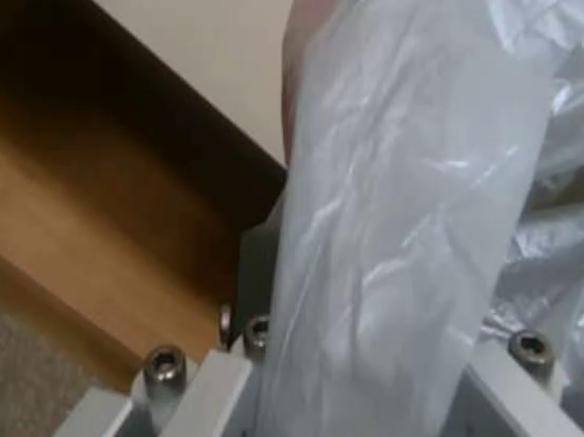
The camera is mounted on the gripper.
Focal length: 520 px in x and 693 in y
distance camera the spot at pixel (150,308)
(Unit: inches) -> 19.8 in
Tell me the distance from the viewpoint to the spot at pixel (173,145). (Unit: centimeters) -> 63.4 cm
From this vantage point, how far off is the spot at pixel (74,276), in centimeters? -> 47.0 cm
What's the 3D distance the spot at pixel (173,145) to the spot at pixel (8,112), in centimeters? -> 19.0 cm
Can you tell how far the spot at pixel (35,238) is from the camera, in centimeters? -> 46.2 cm
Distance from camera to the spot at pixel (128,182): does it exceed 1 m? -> no
